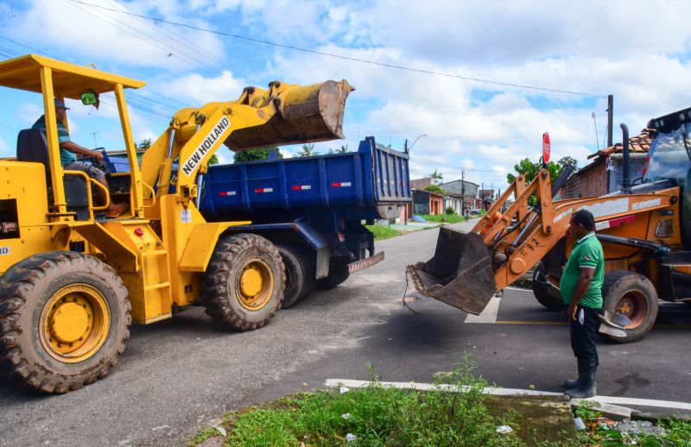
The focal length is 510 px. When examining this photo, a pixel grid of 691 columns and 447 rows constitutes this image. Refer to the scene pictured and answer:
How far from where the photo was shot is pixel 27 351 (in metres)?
4.26

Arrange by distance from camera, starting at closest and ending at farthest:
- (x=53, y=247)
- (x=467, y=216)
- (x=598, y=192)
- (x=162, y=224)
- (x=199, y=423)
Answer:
(x=199, y=423), (x=53, y=247), (x=162, y=224), (x=598, y=192), (x=467, y=216)

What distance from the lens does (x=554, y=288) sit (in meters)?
6.63

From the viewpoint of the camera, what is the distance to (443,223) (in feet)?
148

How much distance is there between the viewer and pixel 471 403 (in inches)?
138

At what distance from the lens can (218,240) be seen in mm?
6988

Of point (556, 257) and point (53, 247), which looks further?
point (556, 257)

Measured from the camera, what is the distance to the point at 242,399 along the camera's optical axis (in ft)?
14.5

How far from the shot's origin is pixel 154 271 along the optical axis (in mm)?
5848

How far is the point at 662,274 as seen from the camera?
644 centimetres

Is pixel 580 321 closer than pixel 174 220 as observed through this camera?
Yes

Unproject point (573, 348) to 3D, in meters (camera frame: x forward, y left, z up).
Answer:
(4.41, -1.99, -1.09)

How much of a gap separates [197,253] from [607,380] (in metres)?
4.72

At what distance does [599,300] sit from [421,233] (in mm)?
25841

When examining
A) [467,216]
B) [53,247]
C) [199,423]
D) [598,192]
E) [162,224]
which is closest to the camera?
[199,423]

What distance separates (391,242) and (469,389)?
19.5m

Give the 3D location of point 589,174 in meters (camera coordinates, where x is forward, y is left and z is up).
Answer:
(22.86, -10.99, 2.20)

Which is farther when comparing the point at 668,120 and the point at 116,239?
the point at 668,120

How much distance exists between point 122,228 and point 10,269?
1.21m

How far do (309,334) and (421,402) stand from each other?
9.09 ft

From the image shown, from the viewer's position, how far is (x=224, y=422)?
3916 mm

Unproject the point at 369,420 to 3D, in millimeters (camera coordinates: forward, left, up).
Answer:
(3619, -169, -1407)

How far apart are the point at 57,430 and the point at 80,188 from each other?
95.6 inches
